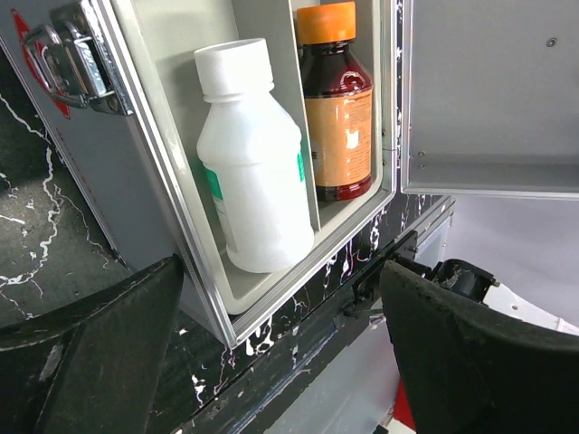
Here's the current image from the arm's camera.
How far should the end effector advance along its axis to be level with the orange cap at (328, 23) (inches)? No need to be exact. 4 inches.
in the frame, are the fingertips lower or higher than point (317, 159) Lower.
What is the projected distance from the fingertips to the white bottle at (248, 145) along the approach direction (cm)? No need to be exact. 3 centimetres.
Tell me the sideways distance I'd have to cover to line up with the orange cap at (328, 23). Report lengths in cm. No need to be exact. Right 2 centimetres.
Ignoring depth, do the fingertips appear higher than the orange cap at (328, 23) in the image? No.
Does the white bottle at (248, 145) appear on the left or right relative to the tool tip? Left.
